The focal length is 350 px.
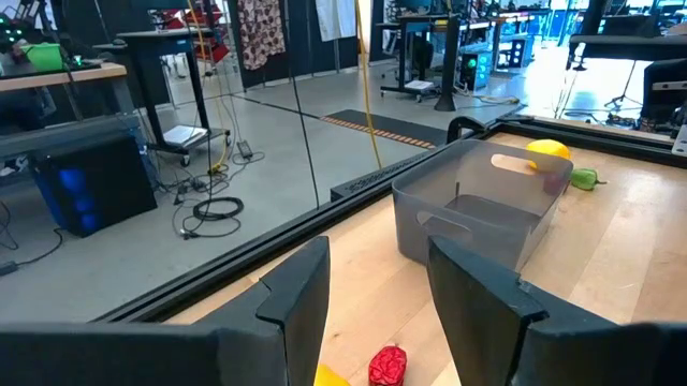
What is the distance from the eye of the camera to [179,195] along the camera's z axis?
241.5cm

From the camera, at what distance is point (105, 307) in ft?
4.985

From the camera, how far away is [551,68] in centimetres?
529.1

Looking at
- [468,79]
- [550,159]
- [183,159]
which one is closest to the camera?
[550,159]

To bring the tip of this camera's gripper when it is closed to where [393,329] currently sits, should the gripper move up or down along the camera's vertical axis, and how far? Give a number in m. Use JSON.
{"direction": "down", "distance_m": 0.092}

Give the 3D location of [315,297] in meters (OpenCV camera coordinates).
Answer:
(-0.007, 0.024, 0.081)

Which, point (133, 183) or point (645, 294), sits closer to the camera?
point (645, 294)

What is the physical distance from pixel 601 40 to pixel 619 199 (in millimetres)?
885

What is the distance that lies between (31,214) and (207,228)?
1.268 metres

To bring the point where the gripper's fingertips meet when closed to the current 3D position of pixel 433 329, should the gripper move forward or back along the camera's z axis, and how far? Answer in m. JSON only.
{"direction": "forward", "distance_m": 0.178}

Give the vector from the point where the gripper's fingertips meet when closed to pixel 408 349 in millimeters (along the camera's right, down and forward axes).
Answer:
(39, 101, 163)

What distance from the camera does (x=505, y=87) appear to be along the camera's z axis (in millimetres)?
4784

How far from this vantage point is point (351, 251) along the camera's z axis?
1.269 ft

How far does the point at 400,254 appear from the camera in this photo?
0.379m

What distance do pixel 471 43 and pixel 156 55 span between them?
157.45 inches

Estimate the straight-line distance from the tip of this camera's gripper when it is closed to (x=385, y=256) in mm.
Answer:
272

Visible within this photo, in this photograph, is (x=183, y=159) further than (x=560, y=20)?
No

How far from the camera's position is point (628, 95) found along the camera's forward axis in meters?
3.870

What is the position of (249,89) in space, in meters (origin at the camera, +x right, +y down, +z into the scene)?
(-1.509, -1.674, 5.419)

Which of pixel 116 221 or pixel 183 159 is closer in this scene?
pixel 116 221

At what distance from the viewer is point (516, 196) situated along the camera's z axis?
0.450m

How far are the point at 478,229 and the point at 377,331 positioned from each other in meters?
0.122

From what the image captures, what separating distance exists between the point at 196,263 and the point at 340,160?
1.450m

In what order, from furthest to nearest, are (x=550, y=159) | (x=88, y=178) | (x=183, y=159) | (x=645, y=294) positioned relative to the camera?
(x=183, y=159) > (x=88, y=178) > (x=550, y=159) > (x=645, y=294)

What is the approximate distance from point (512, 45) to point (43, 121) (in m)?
5.826

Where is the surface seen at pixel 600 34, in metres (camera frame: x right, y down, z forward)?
(0.818, -0.521, 1.106)

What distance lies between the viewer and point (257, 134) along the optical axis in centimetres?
351.1
